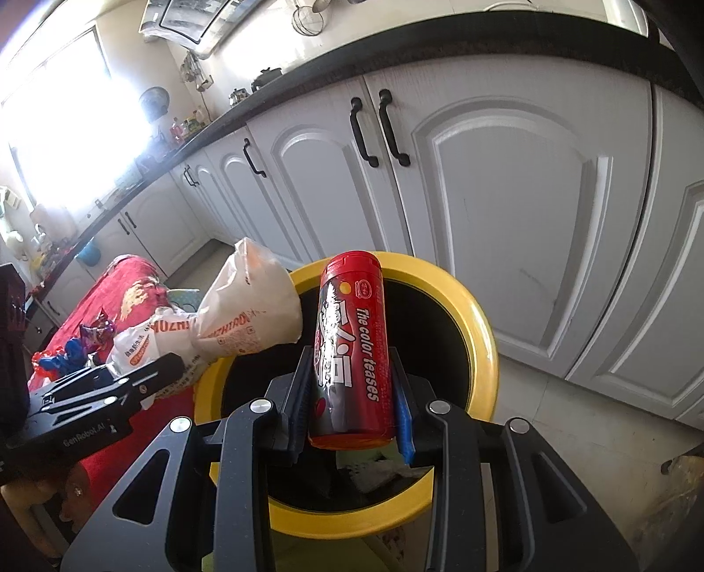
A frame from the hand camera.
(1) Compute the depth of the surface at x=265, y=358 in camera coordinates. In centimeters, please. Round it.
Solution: 30 centimeters.
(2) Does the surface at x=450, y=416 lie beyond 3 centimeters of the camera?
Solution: yes
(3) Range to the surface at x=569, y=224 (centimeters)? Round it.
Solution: Close to 27 centimeters.
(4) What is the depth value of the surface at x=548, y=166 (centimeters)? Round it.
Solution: About 24 centimeters.
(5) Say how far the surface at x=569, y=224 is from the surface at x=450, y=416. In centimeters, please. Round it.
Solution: Close to 35 centimeters.
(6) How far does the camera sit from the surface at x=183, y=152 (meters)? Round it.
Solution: Depth: 0.93 meters.
